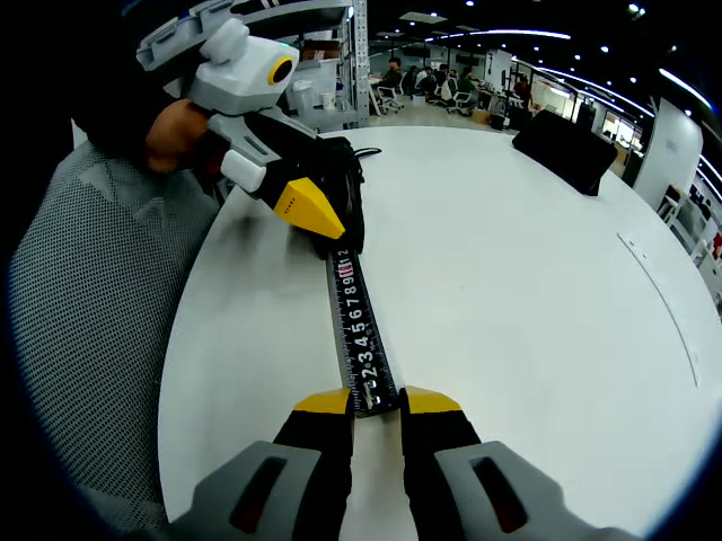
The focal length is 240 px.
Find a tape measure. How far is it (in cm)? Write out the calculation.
Pixel: (362, 355)
Edge pixels: (336, 337), (375, 326)
Apparent size = sqrt((375 - 336)^2 + (337 - 326)^2) = 41 px
True size: about 2.4 cm
Depth = focal length * true size / apparent size = 240 * 2.4 / 41 = 14.0 cm
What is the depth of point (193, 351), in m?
0.140
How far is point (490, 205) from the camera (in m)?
0.248
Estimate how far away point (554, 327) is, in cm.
14.2
